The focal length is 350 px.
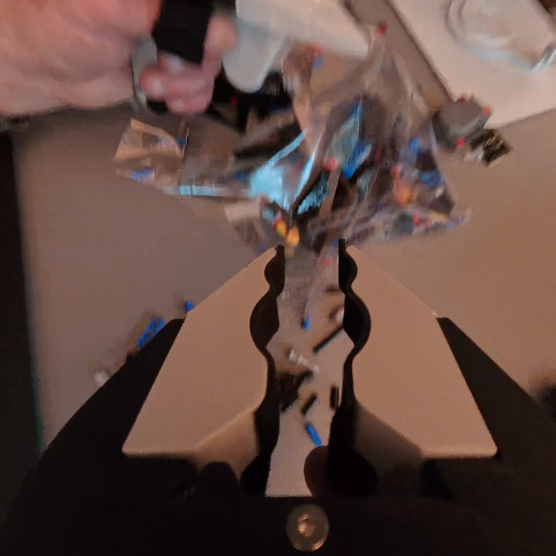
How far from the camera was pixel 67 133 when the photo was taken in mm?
294

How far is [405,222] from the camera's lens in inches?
10.73

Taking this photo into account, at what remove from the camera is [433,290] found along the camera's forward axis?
0.892ft

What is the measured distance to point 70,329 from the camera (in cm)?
24.9

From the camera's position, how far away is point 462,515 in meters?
0.048

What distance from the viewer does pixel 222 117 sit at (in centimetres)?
30.7

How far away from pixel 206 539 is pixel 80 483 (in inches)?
1.01

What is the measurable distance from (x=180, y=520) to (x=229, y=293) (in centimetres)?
6.2

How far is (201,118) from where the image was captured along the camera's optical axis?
1.005 ft

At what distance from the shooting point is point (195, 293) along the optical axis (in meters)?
0.261

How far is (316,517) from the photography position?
0.167 ft

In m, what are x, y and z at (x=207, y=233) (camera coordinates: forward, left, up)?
(0.276, 0.052, 0.033)

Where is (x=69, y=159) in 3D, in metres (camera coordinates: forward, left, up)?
(0.287, 0.156, 0.090)

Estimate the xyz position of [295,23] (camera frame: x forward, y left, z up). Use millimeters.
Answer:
(162, -9, 116)
